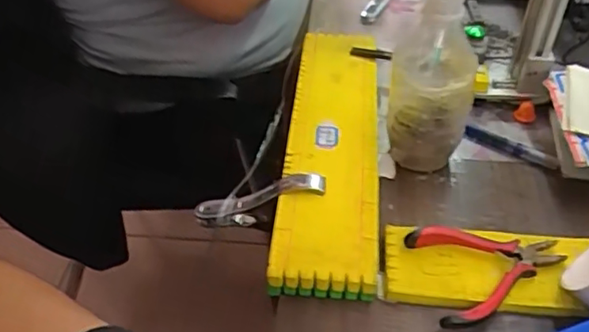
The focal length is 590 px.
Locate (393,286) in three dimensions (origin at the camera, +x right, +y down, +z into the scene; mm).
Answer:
(73, 89, 431)

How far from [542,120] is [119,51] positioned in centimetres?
51.9

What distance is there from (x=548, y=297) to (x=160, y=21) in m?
0.548

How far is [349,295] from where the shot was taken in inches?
16.96

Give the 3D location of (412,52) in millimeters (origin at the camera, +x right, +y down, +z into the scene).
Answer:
(105, -101, 524)

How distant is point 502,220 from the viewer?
496 millimetres

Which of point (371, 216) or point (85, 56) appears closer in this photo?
point (371, 216)

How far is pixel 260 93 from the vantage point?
2.837 ft

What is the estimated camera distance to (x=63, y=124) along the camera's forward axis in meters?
0.848

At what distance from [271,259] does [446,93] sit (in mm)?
194

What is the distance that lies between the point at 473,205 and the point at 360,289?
0.148 metres

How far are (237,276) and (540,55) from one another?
103.9 centimetres

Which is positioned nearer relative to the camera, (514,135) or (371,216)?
(371,216)

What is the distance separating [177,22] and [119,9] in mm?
73

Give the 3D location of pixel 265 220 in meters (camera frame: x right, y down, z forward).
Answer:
(-0.026, 0.048, 0.517)

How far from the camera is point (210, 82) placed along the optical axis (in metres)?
0.714

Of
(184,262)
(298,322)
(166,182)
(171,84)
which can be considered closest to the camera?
(298,322)

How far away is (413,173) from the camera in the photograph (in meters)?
0.543

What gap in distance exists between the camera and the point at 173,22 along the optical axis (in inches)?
28.89

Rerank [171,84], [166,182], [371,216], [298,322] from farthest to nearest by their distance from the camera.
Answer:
[166,182], [171,84], [371,216], [298,322]

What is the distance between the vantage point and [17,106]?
0.859 metres

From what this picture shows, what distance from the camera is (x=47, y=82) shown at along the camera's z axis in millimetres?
823

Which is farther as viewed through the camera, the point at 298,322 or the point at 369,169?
the point at 369,169
